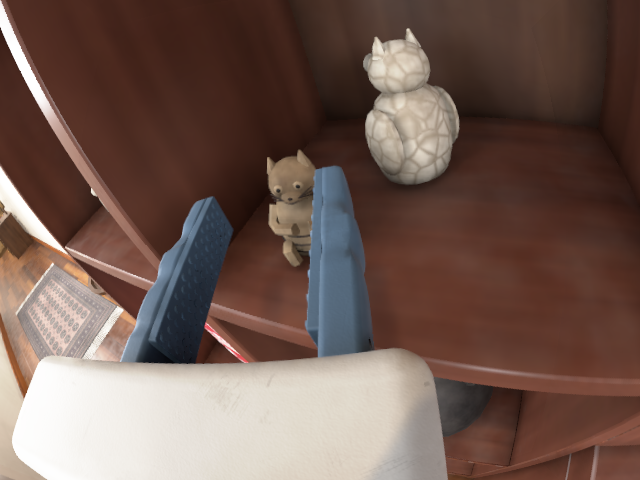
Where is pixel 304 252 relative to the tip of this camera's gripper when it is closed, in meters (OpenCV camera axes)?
(-0.010, 0.030, 0.061)

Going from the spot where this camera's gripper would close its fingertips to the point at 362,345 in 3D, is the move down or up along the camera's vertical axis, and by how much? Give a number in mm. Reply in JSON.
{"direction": "down", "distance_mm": 45}

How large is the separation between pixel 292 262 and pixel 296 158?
65mm

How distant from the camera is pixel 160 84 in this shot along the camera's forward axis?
0.162m

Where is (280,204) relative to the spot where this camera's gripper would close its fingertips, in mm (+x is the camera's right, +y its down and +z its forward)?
(-24, 1, 48)

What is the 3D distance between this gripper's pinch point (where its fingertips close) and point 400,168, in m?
0.097

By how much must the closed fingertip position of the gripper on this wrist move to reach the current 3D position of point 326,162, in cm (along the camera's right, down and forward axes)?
(0.6, -5.1, 15.1)

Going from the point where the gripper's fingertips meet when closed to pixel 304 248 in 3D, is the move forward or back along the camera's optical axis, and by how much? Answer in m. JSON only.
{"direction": "forward", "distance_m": 0.059}

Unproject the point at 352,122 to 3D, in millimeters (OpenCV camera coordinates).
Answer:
(37, -133, 337)

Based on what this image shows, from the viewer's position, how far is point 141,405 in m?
0.055

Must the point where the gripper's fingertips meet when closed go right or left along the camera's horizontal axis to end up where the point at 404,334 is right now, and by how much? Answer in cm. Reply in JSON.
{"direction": "right", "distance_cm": 4.2}

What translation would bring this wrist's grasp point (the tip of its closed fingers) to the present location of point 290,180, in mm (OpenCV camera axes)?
(-16, -10, 28)

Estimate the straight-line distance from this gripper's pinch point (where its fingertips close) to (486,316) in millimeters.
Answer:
103

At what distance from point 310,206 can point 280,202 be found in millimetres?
20

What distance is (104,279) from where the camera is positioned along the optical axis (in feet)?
1.408

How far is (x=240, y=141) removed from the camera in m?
0.235

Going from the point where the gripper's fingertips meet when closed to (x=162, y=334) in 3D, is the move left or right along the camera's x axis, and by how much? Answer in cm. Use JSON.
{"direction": "left", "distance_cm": 4.9}

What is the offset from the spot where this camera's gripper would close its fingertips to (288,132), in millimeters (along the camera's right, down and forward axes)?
(-31, -83, 157)

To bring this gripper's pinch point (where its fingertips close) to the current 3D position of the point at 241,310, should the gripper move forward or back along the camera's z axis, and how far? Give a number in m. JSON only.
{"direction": "forward", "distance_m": 0.053}
